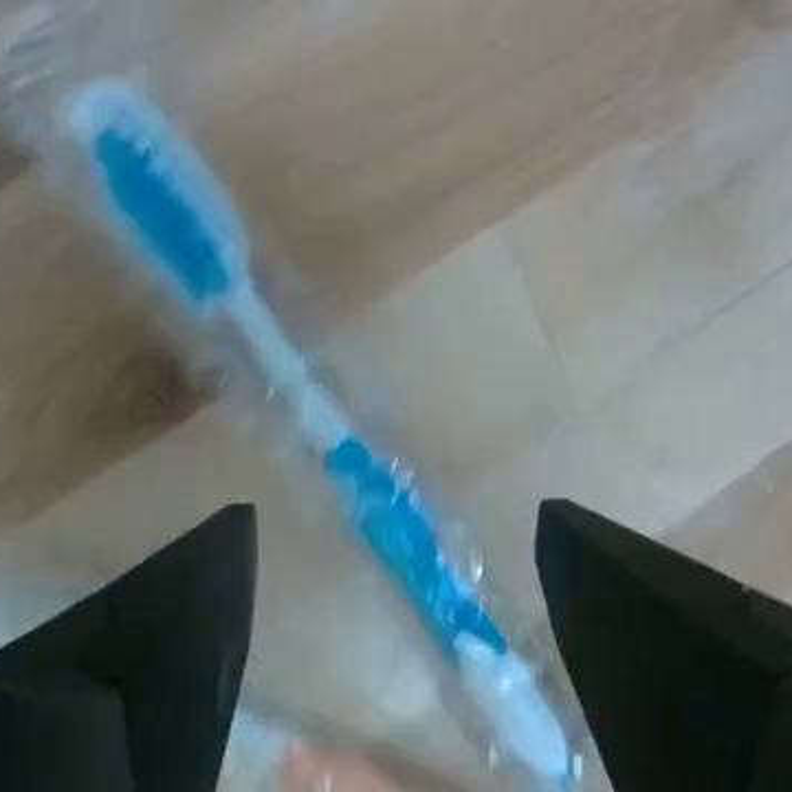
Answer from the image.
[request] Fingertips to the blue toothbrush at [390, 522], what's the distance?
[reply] 26 mm.
